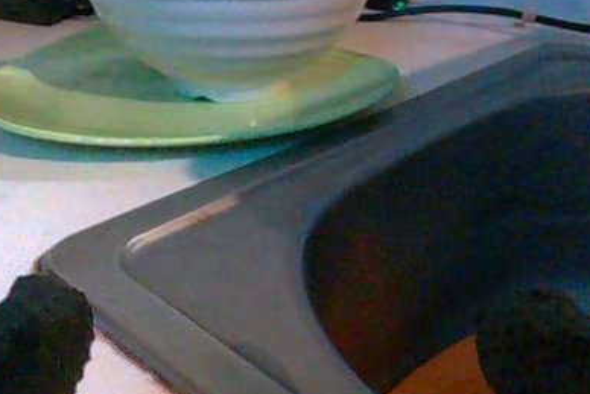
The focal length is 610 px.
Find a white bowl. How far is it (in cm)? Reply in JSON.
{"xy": [268, 11], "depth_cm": 26.8}
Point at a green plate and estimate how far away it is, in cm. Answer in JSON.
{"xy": [79, 90], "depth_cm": 35.0}
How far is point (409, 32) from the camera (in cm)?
47.5
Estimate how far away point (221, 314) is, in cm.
18.3
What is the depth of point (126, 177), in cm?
26.4
